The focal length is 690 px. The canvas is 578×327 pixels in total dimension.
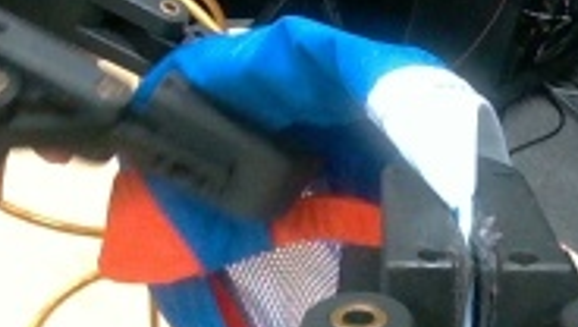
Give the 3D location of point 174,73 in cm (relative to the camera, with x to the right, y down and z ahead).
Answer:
(-2.5, -2.0, 15.9)

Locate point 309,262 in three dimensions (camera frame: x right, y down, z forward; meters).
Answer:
(0.006, 0.025, 0.171)

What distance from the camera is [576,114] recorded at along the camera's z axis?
2008 mm

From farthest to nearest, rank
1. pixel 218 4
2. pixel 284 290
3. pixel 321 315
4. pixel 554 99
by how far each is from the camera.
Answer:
pixel 554 99 → pixel 218 4 → pixel 284 290 → pixel 321 315

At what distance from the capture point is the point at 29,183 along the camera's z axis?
1.893ft

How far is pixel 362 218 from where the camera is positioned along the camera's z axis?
16.6 centimetres

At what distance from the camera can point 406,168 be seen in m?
0.111

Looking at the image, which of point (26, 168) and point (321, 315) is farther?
point (26, 168)

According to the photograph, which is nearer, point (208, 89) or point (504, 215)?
point (504, 215)

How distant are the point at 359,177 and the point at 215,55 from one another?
4.4 centimetres

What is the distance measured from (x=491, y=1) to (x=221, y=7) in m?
0.675

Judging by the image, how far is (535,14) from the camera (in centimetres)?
183.4

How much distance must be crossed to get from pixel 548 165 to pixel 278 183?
1769mm

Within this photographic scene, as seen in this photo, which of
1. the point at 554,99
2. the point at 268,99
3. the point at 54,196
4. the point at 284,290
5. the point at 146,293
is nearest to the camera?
the point at 268,99

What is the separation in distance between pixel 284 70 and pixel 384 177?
4.8 centimetres

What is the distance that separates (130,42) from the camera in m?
0.183

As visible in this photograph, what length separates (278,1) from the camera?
1.790 m

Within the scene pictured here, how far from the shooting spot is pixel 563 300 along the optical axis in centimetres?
7.4

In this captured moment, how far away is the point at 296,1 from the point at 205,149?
1.664 meters

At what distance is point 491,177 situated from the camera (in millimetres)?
100

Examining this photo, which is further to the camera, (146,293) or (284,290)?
(146,293)

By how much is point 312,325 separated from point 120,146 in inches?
3.66

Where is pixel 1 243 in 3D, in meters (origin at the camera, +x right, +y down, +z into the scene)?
(-0.204, 0.058, 0.520)
